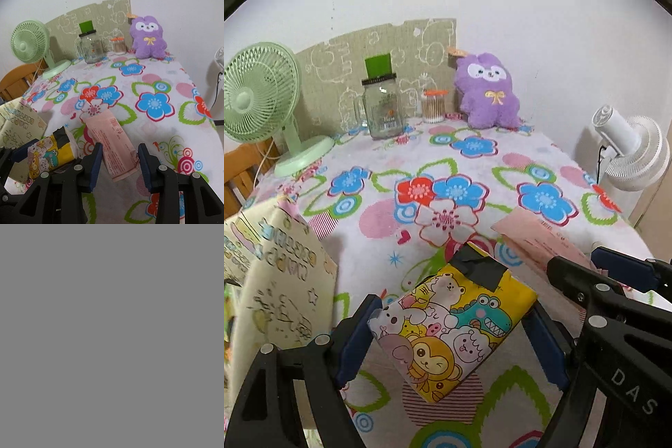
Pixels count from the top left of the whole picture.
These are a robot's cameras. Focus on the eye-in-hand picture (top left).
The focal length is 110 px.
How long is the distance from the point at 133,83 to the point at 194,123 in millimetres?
178

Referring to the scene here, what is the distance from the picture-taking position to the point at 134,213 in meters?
0.099

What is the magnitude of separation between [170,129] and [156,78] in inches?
6.40

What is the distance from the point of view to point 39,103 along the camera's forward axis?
0.332 metres

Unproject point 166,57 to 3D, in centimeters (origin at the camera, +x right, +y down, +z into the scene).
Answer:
(21.3, -22.2, 37.5)

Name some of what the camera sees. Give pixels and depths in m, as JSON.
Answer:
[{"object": "pink packet", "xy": [116, 146], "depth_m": 0.120}]

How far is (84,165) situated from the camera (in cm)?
8.1

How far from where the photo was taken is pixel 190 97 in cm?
21.2

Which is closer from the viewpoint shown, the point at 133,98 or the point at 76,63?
the point at 133,98

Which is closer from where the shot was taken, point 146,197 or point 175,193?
point 175,193

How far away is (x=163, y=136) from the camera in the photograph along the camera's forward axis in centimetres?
16.7

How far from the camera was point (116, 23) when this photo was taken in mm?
410

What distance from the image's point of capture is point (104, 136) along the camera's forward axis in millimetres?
130

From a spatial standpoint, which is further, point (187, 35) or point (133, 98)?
point (187, 35)

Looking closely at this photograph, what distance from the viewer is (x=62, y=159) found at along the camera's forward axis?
10.6 centimetres

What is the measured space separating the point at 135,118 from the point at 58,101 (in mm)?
223

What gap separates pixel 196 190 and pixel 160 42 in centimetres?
44.7

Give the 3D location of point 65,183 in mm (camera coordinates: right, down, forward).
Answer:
(-31, 45, 58)
